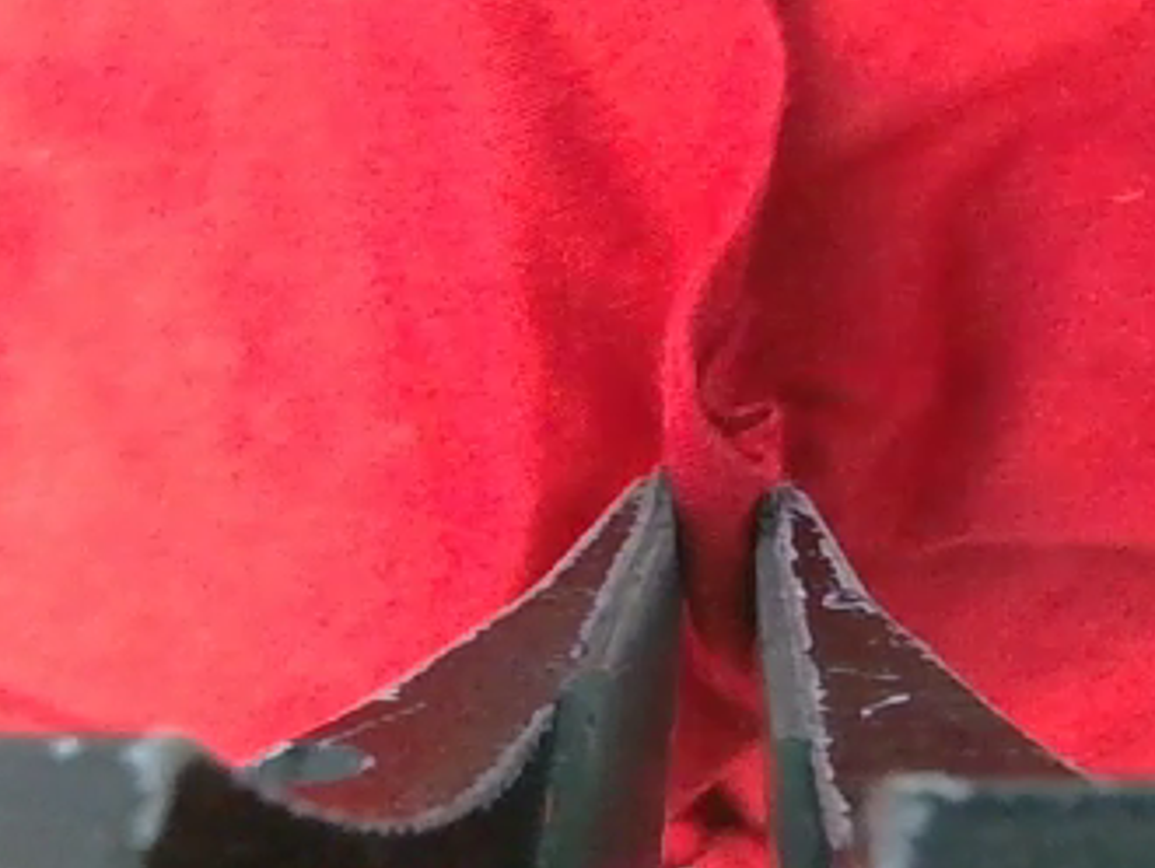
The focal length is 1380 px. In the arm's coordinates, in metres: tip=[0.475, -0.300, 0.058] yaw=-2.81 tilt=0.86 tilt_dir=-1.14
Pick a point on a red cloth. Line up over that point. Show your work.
Red cloth: at (299, 92)
Spot straight below the gripper: (720, 515)
Error right in the picture ≈ -0.059 m
Error up in the picture ≈ 0.050 m
Picture right, in the arm's axes = (cos(yaw), sin(yaw)) = (cos(-2.81), sin(-2.81)) = (-0.946, -0.326)
Picture up, in the arm's axes = (-sin(yaw), cos(yaw)) = (0.326, -0.946)
Move = error right × picture right + error up × picture up = -0.059 × (-0.946, -0.326) + 0.050 × (0.326, -0.946) = (0.072, -0.028) m
New position = tip + move = (0.475, -0.300) + (0.072, -0.028) = (0.547, -0.328) m
Length of the move = √(0.072² + (-0.028)²) = 0.077 m
Lined up before moving (within 0.02 m)? 0.077 ≥ 0.02, so no
